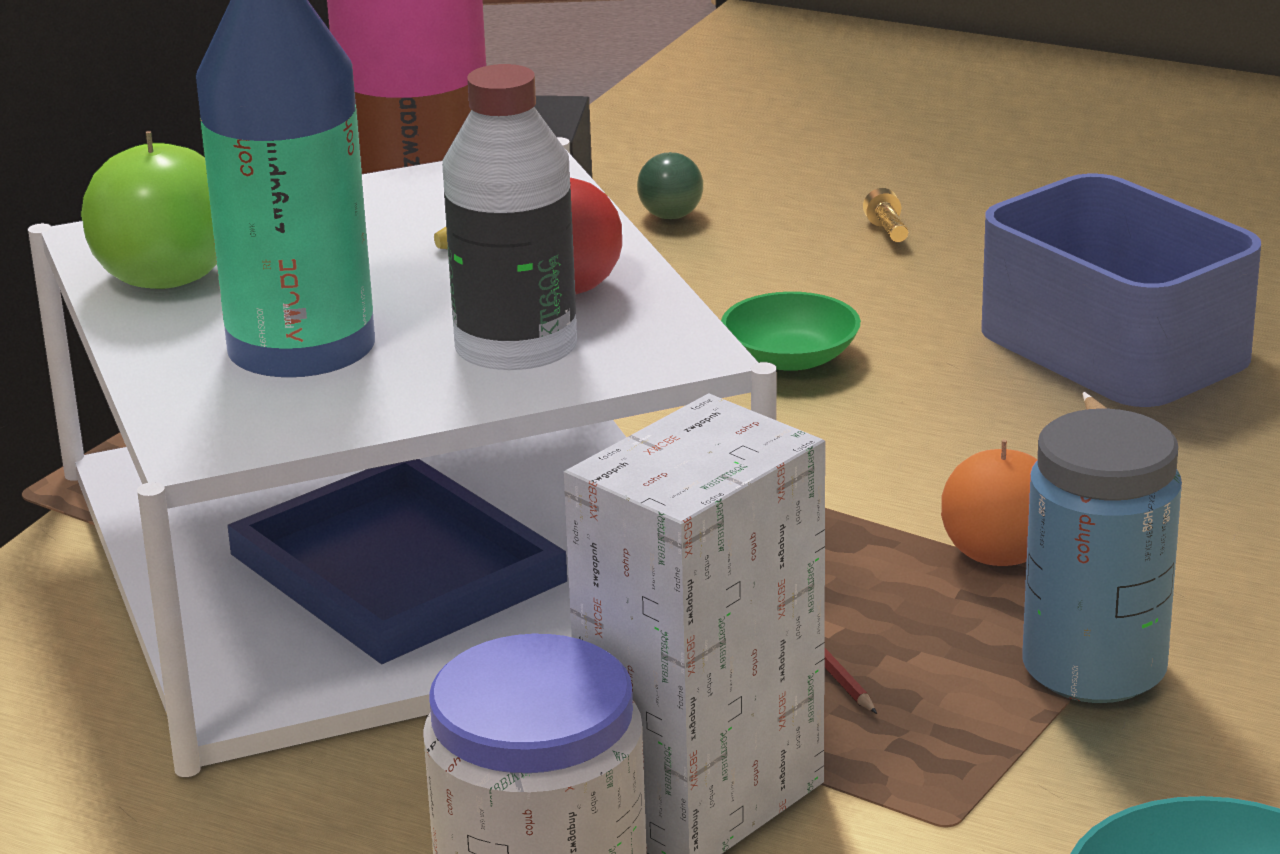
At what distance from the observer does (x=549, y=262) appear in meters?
1.235

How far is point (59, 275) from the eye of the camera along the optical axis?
135.8cm

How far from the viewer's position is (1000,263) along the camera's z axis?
5.126ft

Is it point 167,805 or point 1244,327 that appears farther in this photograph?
point 1244,327

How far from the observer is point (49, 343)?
4.706 ft

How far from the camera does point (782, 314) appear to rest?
1603mm

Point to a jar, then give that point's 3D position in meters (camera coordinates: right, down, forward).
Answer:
(535, 751), at (-0.041, 0.127, 1.069)

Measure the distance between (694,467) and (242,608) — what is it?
0.319 m

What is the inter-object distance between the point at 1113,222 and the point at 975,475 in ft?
1.083

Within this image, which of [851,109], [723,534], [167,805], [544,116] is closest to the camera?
[723,534]

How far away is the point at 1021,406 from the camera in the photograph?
4.984 feet

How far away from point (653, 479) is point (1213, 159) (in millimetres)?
828

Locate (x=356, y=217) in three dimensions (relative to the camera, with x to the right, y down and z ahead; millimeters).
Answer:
(-129, -95, 1239)

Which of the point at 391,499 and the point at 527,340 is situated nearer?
the point at 527,340

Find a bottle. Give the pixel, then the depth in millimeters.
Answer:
[509,228], 1219 millimeters

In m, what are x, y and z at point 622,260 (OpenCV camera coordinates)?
(-0.009, -0.083, 1.354)

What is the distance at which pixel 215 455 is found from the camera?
119.0 centimetres

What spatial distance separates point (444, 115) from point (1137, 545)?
20.50 inches

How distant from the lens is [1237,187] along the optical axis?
1773 mm
